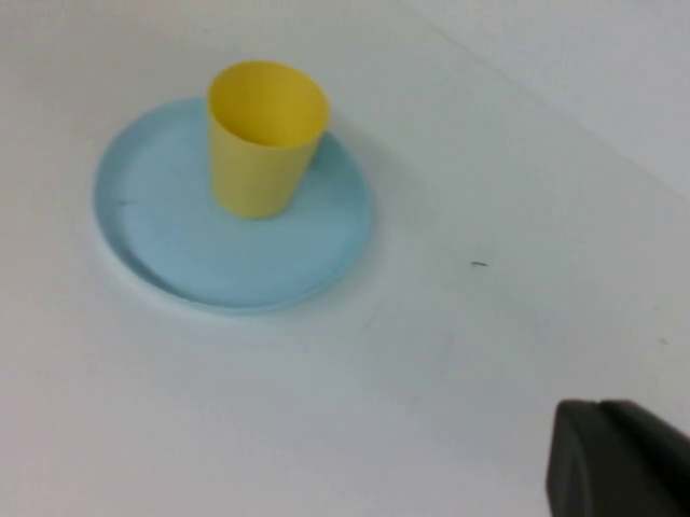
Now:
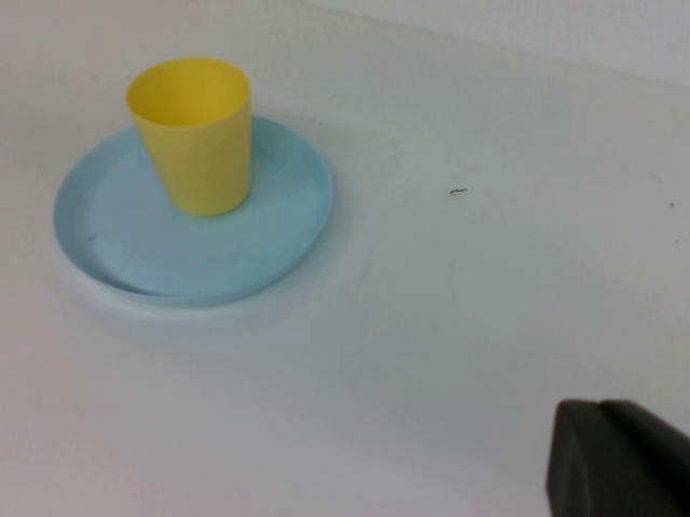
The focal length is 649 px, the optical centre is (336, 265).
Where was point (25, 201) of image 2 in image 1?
[68, 138]
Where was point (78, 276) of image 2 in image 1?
[101, 239]
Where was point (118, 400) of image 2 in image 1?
[109, 383]
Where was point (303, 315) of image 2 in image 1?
[303, 351]
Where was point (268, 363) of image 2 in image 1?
[258, 391]
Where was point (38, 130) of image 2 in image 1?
[99, 61]
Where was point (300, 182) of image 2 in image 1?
[338, 209]
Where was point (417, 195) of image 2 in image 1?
[444, 260]
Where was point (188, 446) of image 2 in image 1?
[162, 452]
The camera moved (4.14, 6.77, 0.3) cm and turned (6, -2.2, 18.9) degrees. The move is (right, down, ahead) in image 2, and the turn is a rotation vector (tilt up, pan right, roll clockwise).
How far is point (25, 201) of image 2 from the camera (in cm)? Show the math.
In image 1: (68, 138)
Lens distortion: small
Without the rotation = (68, 138) rotated by (-6, 2.2, -18.9) degrees = (83, 295)
Shift in y = 295 - 201 = 94 px
Pixels from centre = 295 - 265 = 30 px
Depth = (focal length · move down - pixels from centre · move ahead) / shift = (649 · 6.77 - 30 · 0.3) / 94 = (4393.73 - 9) / 94 = 4384.73 / 94 = 46.6 cm
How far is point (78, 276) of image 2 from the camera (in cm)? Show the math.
In image 1: (101, 239)
Lens distortion: small
Without the rotation = (101, 239) rotated by (-6, 2.2, -18.9) degrees = (142, 379)
Shift in y = 379 - 276 = 103 px
Pixels from centre = 379 - 265 = 114 px
Depth = (focal length · move down - pixels from centre · move ahead) / shift = (649 · 6.77 - 114 · 0.3) / 103 = (4393.73 - 34.2) / 103 = 4359.53 / 103 = 42.3 cm
